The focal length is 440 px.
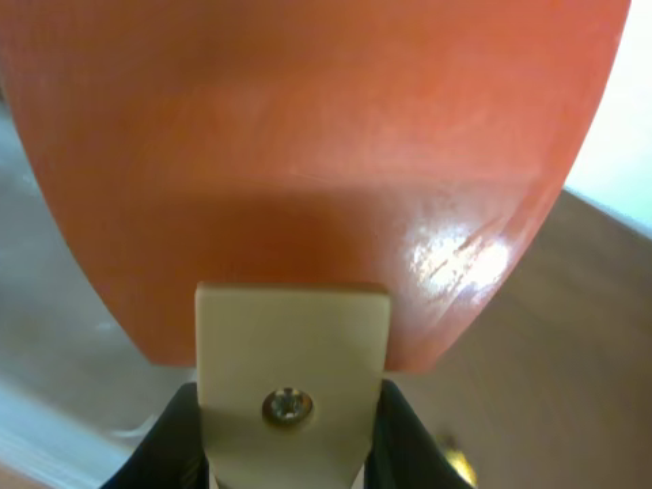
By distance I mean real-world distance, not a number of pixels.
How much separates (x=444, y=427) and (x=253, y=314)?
39.4cm

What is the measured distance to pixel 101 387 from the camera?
0.348 meters

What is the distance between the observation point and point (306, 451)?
0.077m

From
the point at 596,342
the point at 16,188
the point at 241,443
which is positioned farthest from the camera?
the point at 596,342

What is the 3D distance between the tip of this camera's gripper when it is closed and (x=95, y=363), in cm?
32.3

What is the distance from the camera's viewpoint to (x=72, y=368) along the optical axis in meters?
0.346

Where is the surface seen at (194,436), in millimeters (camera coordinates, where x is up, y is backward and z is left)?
(-30, -66, 20)

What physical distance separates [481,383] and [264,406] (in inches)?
15.97

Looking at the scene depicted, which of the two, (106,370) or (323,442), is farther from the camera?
(106,370)

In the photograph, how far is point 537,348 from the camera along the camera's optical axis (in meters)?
0.459

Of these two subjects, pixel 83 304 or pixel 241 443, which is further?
pixel 83 304

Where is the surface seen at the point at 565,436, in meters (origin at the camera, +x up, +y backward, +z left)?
(-0.182, -0.441, -0.226)

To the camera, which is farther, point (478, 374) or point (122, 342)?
point (478, 374)

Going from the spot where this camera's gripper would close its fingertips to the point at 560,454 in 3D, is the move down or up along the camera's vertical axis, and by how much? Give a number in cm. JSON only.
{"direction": "down", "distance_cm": 16.2}

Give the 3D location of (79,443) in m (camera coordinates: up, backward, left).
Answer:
(-0.160, -0.334, 0.198)

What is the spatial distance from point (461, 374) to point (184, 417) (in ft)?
1.316

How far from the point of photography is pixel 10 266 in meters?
0.353

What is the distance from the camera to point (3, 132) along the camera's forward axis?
14.96 inches

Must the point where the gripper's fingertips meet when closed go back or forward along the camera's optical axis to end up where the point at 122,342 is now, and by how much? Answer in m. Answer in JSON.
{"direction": "forward", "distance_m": 0.267}

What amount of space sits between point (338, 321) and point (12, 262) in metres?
0.392

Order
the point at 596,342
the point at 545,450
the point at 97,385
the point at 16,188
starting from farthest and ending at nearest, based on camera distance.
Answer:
1. the point at 596,342
2. the point at 545,450
3. the point at 16,188
4. the point at 97,385

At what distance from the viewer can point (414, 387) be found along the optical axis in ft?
1.366

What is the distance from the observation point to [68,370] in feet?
1.132

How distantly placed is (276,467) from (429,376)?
0.370m

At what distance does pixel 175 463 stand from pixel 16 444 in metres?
0.368

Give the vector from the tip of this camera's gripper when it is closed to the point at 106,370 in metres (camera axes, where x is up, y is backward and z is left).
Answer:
(-0.071, -0.258, 0.174)

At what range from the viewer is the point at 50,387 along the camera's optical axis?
33.8cm
